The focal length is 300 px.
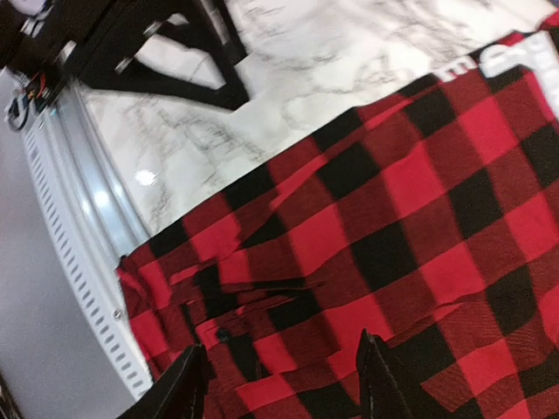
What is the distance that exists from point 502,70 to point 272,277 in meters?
0.228

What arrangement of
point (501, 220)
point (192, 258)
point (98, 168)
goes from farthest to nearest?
point (98, 168) → point (192, 258) → point (501, 220)

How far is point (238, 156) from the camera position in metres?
0.235

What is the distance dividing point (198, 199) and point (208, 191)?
0.035 feet

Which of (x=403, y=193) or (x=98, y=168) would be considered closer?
(x=403, y=193)

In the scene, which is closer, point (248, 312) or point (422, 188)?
point (422, 188)

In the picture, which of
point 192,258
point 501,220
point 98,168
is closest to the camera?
point 501,220

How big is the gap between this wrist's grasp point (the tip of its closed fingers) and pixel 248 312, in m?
0.114

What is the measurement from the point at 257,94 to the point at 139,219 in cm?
15.1

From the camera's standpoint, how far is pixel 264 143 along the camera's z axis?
231 millimetres

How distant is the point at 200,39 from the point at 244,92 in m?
0.038

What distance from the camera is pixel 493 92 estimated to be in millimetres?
164

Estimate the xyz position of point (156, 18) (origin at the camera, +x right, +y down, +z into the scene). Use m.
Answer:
(-0.044, -0.071, 0.093)

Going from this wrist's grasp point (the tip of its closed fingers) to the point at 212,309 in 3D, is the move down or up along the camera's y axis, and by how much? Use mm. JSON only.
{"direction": "down", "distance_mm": 24}

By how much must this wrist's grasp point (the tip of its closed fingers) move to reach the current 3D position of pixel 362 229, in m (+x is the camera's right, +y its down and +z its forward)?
(0.057, -0.038, 0.093)

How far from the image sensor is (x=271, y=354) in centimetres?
19.6

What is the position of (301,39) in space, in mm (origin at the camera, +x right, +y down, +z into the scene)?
(25, -145, 233)

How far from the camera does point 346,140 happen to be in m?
0.197

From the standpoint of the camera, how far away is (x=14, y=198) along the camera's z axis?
0.323 metres

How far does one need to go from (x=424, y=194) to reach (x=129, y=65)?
179 mm

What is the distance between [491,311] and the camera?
0.546 feet

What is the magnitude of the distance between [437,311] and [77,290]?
338 mm

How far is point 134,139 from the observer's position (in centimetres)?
26.5

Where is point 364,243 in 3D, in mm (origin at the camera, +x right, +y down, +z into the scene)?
(59, 23, 186)

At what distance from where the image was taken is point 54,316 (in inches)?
10.98

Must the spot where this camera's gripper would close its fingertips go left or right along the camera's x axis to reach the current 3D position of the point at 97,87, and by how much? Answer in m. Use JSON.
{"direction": "left", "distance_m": 0.077}
